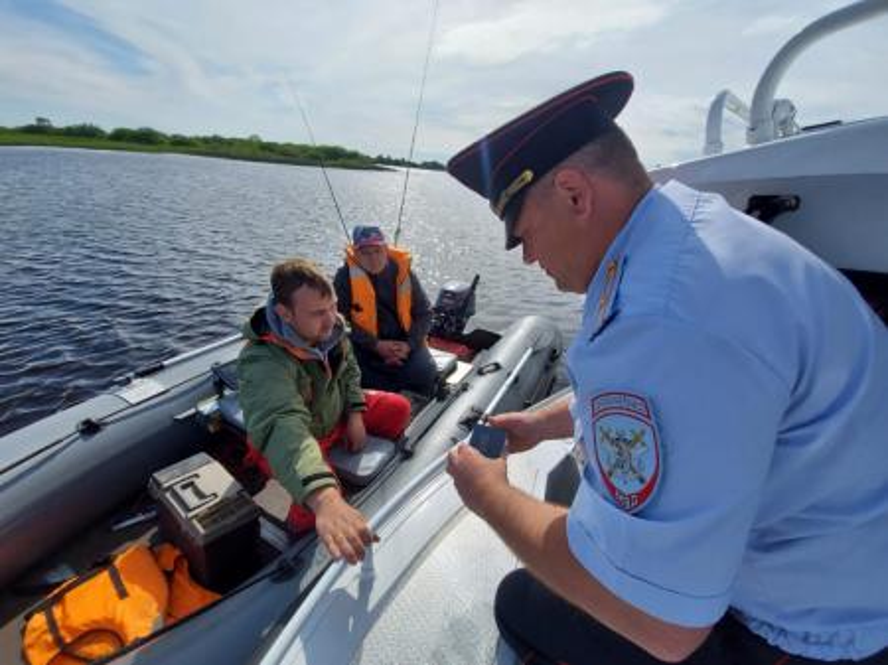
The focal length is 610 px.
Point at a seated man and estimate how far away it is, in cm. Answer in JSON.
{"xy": [308, 401], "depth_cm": 183.9}
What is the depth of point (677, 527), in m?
0.65
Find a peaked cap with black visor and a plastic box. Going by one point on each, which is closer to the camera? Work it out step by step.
Peaked cap with black visor: at (539, 145), depth ≈ 84.3 cm
Plastic box: at (208, 519), depth ≈ 153.2 cm
Comparison: 84.3 < 153.2
Answer: peaked cap with black visor
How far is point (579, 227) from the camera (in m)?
0.81
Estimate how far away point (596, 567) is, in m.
0.71
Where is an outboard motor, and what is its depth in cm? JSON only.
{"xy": [452, 308], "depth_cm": 385.7}
